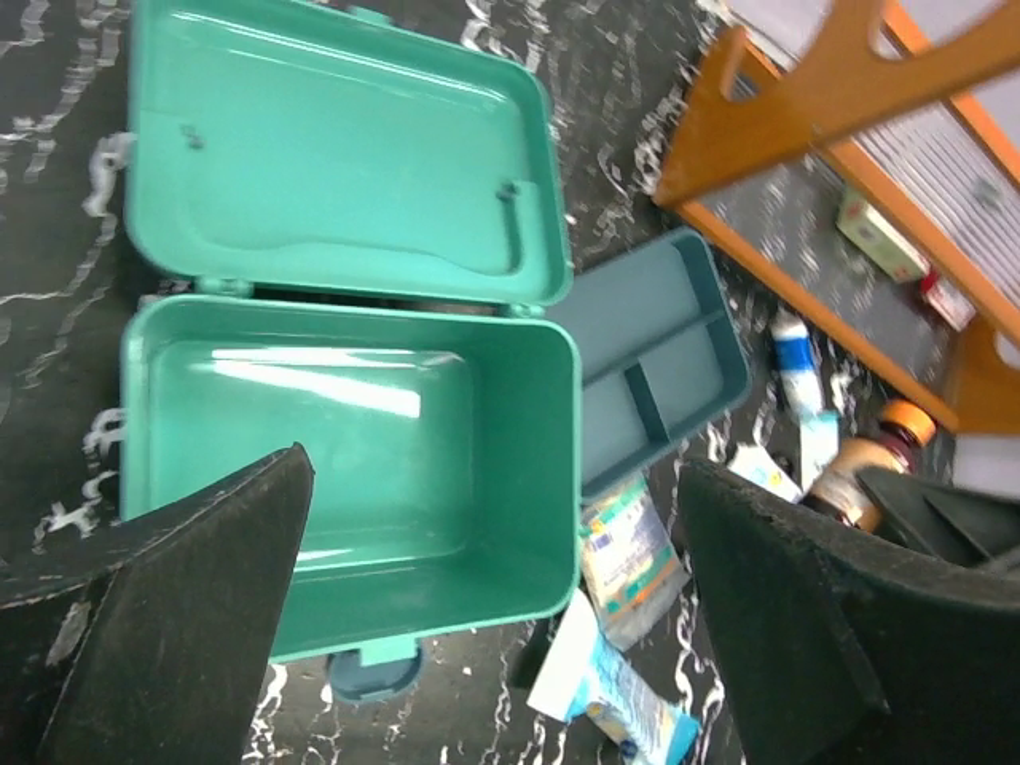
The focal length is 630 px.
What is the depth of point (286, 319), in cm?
30.4
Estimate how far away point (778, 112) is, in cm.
43.0
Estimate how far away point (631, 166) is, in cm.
52.3
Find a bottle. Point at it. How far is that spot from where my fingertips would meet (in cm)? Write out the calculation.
Where the fingertips would meet: pixel (490, 466), depth ≈ 14.9 cm
Bottle: pixel (802, 383), depth ≈ 57.8 cm
Forward = object depth - fingertip depth = 57.8 - 14.9 = 42.9 cm
Right of the fingertips ≈ 28.5 cm
Down from the fingertips ≈ -2.2 cm
Distance = √(forward² + right² + down²) = √(42.9² + 28.5² + (-2.2)²) = 51.6 cm
